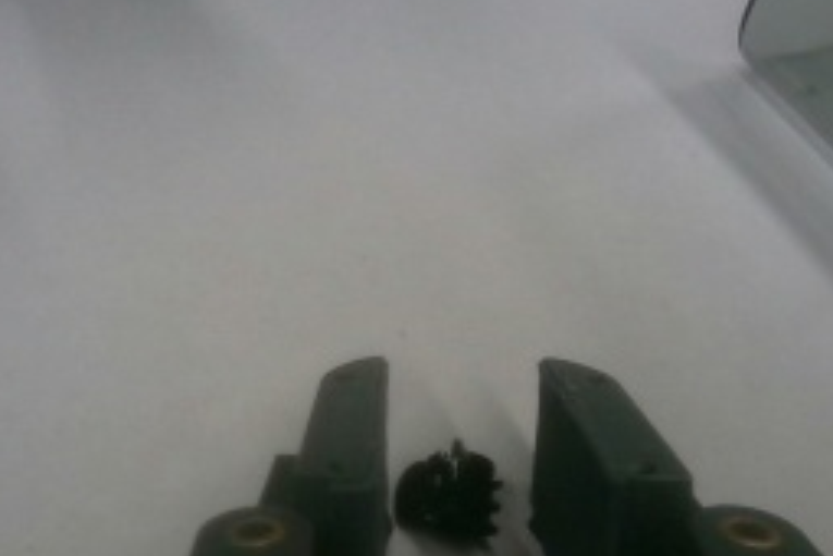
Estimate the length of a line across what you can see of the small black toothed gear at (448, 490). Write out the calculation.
Physical span ≈ 1.5 cm
Endpoints: (445, 540), (452, 442)
Span in the image = sqrt((452 - 445)^2 + (540 - 442)^2) = 98 px
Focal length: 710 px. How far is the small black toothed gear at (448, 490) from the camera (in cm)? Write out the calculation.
Depth = focal length * physical span / span in the image = 710 * 1.5 / 98 = 10.9 cm
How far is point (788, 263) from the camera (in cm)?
13.8
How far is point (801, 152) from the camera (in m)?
0.15
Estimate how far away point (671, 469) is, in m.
0.07
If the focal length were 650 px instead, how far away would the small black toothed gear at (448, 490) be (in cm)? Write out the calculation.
Depth = focal length * physical span / span in the image = 650 * 1.5 / 98 = 9.9 cm
